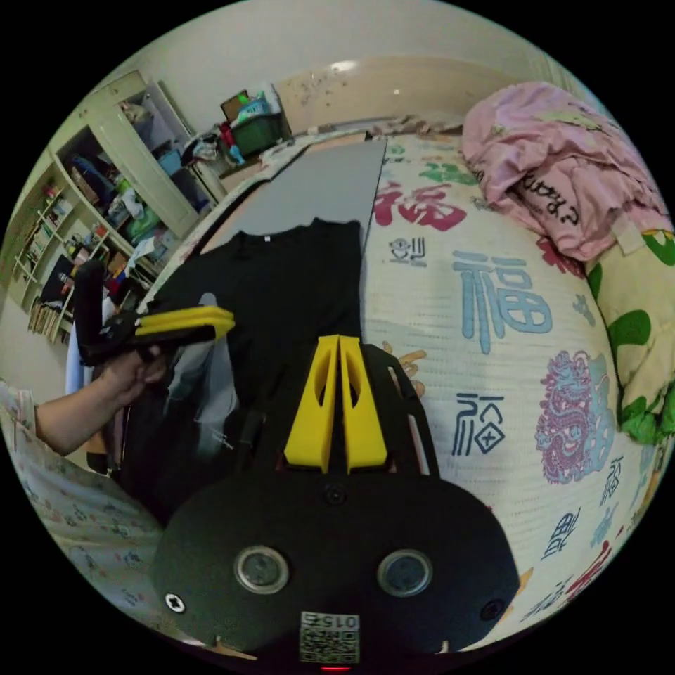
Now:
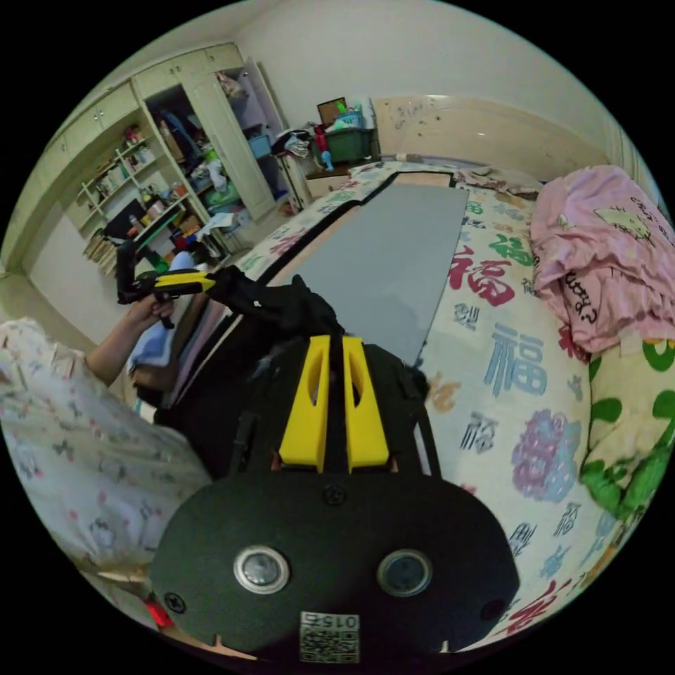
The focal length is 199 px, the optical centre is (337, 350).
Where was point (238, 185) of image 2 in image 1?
[157, 208]
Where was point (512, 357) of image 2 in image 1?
[491, 288]
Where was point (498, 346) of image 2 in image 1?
[467, 278]
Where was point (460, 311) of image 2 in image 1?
[398, 248]
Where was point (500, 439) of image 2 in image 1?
[513, 417]
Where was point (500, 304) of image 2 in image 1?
[451, 227]
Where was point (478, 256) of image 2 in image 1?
[408, 187]
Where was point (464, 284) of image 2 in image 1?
[395, 216]
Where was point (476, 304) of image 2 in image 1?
[418, 235]
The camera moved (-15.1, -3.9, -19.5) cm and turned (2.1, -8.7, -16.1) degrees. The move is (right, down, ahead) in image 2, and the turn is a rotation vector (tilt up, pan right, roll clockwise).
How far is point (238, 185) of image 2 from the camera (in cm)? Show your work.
Same point in image 1: (157, 208)
Lens distortion: too large to triangulate
Depth ≈ 266.5 cm
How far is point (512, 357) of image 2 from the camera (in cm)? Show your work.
Same point in image 1: (491, 288)
Lens distortion: too large to triangulate
Depth ≈ 46.9 cm
